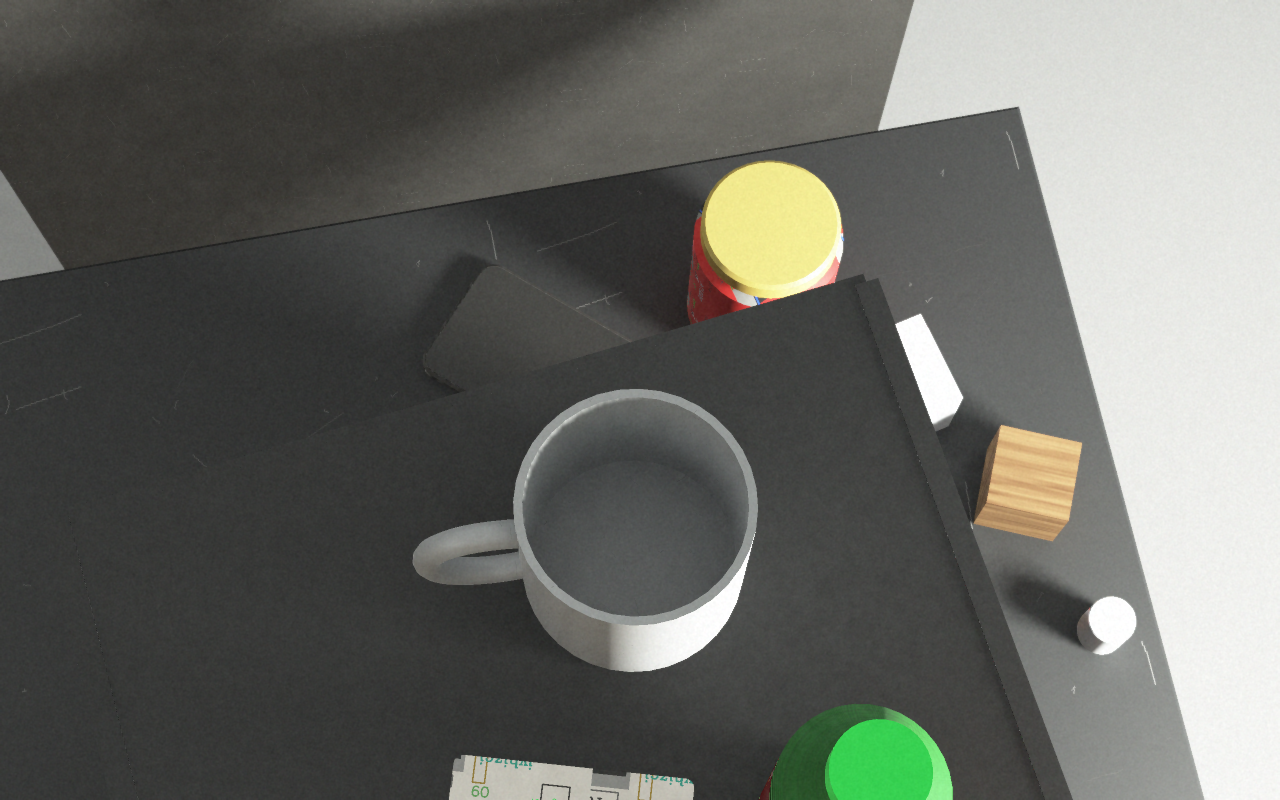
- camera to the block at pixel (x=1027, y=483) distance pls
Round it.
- 44 in
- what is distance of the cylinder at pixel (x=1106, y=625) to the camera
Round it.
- 44 in
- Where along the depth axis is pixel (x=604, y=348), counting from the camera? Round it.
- 46 in
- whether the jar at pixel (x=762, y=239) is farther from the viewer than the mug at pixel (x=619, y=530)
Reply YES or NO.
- YES
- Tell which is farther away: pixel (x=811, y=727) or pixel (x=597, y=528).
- Pixel (x=597, y=528)
